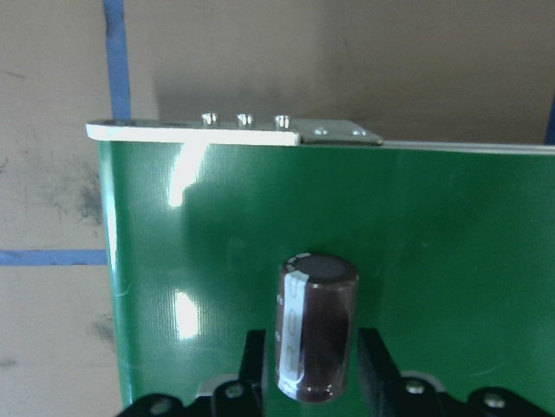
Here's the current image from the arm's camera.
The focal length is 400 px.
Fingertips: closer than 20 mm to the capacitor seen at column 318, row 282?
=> No.
